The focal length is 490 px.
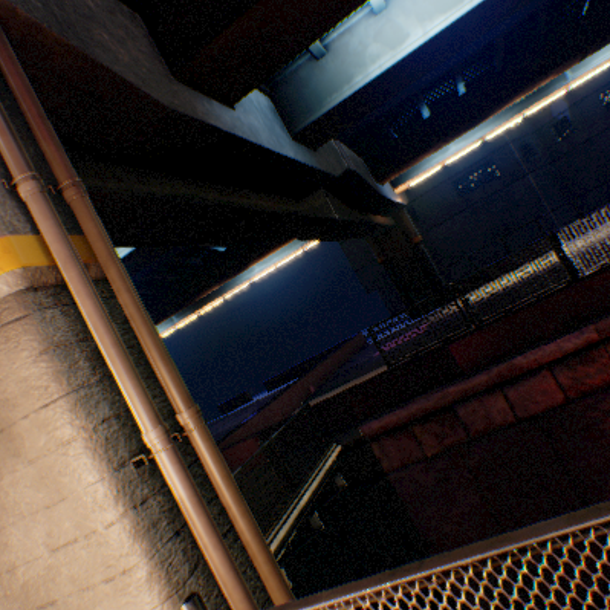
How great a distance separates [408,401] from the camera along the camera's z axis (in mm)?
12526

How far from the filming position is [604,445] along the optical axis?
11.1m

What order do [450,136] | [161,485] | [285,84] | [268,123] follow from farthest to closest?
[450,136] > [285,84] > [268,123] > [161,485]

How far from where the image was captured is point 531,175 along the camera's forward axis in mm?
40249

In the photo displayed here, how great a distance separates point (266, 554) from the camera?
4946 mm

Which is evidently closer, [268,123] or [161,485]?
[161,485]

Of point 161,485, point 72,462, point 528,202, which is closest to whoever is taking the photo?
point 72,462

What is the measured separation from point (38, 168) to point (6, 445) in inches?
109

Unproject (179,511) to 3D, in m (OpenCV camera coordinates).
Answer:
(-1.20, 1.97, 4.74)

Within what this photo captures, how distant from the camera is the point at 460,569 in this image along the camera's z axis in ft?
4.92

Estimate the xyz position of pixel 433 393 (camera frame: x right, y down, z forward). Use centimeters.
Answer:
(316, 216, 1204)

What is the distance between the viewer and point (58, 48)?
19.1 ft

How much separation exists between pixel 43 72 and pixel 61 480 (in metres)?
4.85

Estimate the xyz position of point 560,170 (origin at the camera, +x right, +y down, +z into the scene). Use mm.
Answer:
(21907, -11578, 41415)

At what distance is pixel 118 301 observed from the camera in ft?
17.7

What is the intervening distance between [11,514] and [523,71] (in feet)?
77.2

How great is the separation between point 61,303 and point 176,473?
1.94 m

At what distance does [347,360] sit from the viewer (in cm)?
3088

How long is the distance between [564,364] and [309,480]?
20.9 feet

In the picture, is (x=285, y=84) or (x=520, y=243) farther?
(x=520, y=243)

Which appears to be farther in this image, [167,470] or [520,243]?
[520,243]

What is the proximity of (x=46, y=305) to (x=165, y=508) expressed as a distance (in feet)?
7.18

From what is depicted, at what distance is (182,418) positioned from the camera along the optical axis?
16.4 ft
